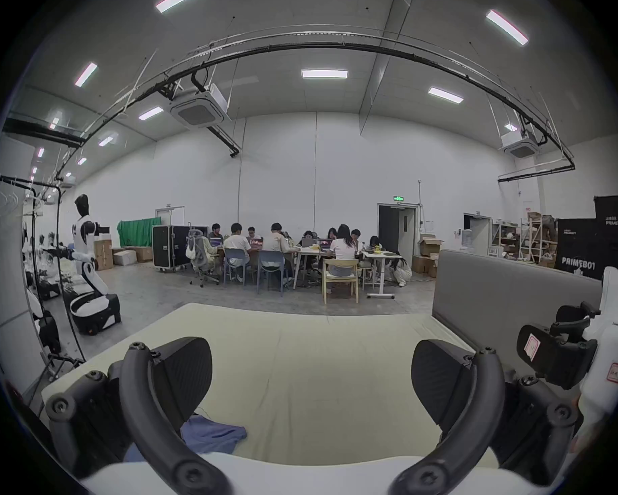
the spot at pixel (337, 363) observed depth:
30 inches
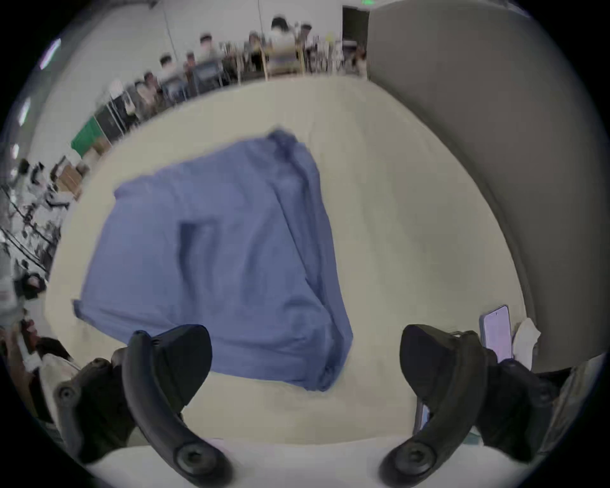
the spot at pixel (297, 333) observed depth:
8 inches
